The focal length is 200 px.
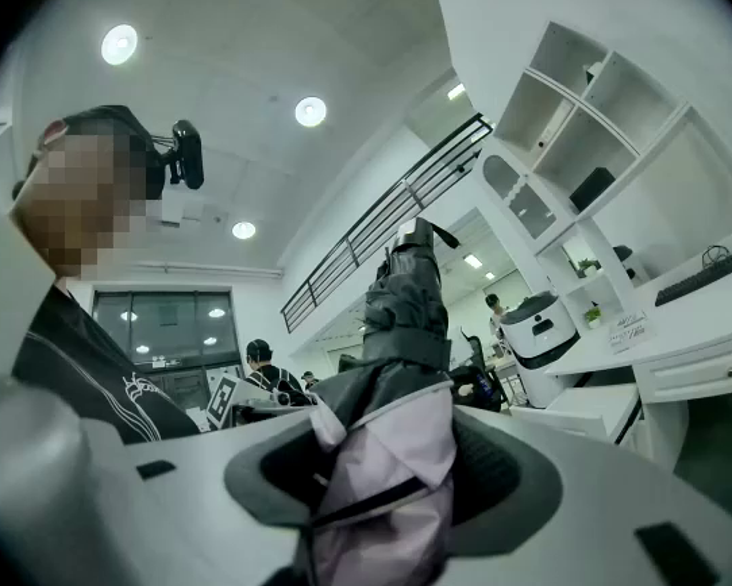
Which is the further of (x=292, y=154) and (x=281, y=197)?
(x=281, y=197)

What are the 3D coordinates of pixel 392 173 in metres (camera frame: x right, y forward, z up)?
(0.448, 3.537, 2.245)

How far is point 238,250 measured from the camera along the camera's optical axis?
4.972 metres

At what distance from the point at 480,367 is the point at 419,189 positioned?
271.7 centimetres

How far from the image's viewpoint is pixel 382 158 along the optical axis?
12.267 ft

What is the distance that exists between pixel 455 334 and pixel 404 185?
259.9cm

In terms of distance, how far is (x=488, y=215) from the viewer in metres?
2.162

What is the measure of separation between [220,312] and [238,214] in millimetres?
2528

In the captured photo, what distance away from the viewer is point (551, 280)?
2.642ft

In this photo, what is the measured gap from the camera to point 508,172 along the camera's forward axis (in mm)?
850

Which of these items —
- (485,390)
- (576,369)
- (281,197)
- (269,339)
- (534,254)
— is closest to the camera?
(576,369)

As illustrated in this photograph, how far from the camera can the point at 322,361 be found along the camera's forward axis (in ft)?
18.474

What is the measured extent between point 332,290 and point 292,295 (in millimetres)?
1874

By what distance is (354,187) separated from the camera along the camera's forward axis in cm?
417.6

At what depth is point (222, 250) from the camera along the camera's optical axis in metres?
4.773

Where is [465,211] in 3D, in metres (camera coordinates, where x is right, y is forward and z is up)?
(1.251, 2.363, 1.077)

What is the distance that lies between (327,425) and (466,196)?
9.627 ft

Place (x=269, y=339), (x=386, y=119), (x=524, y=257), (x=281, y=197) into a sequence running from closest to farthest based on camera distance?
(x=524, y=257) < (x=386, y=119) < (x=281, y=197) < (x=269, y=339)

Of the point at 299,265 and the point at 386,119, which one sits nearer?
the point at 386,119

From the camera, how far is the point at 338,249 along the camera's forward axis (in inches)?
165.39

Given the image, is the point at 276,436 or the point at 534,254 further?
the point at 534,254

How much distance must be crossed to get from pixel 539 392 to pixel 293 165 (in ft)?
16.632

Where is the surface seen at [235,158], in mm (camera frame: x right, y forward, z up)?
(-2504, 3241, 2549)
